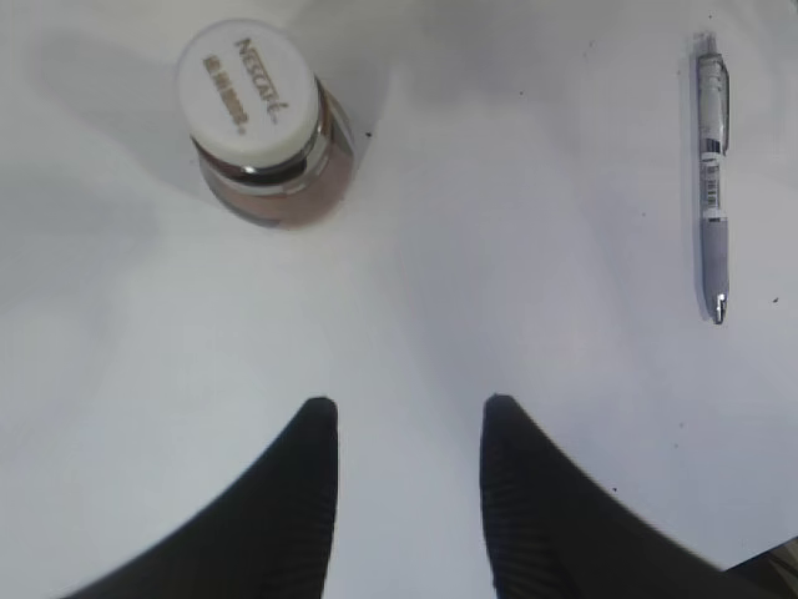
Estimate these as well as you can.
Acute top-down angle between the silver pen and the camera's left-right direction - 88°
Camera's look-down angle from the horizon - 82°
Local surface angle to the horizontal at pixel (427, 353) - 0°
